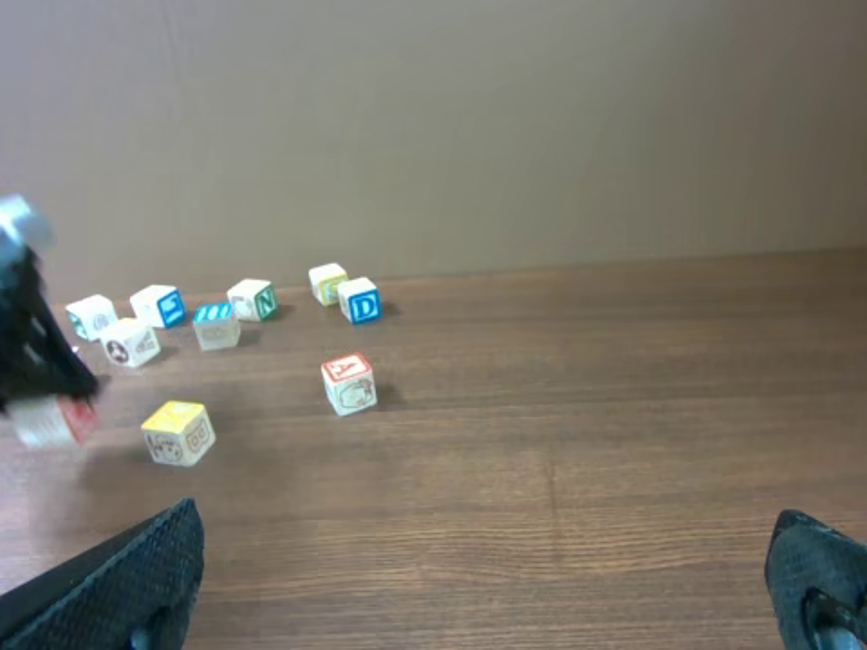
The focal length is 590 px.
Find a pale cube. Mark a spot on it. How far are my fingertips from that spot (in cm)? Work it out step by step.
Where the fingertips would meet: at (484, 538), depth ≈ 9.5 cm
Pale cube: at (176, 430), depth ≈ 37.2 cm
Ahead = object depth − fingertip depth = 37.2 − 9.5 = 27.7 cm
Right of the fingertips ≈ -19.8 cm
Down from the fingertips ≈ 3.4 cm
Straight-line distance = √(ahead² + right² + down²) = √(27.7² + (-19.8)² + 3.4²) = 34.2 cm
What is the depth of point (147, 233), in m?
0.599
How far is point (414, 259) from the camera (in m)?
0.632
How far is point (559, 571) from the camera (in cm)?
30.2
